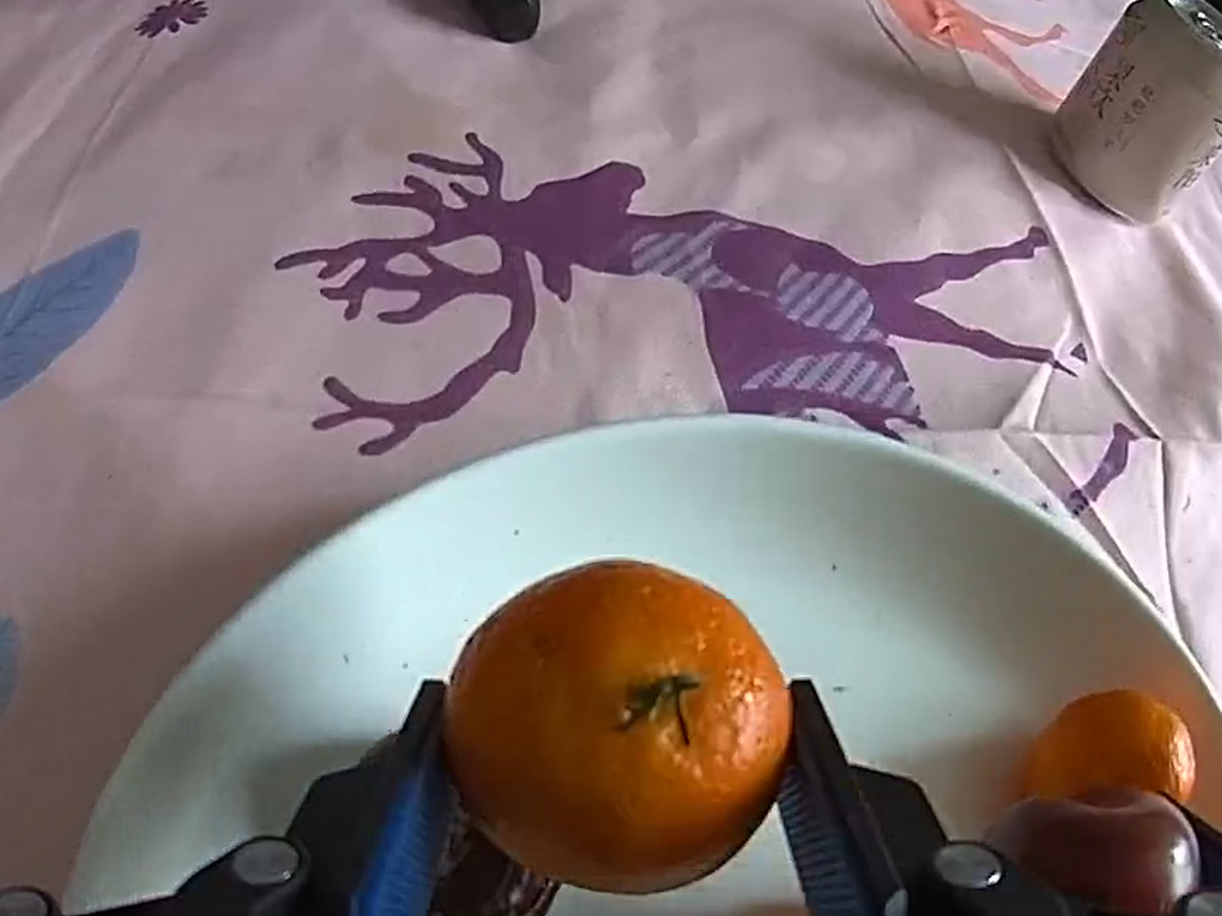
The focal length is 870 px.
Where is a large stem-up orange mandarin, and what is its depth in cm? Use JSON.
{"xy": [616, 706], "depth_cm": 9.4}
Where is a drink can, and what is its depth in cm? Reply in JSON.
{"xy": [1173, 83], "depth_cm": 24.5}
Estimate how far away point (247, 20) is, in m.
0.25
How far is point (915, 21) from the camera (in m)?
0.33
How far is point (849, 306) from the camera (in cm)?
23.4
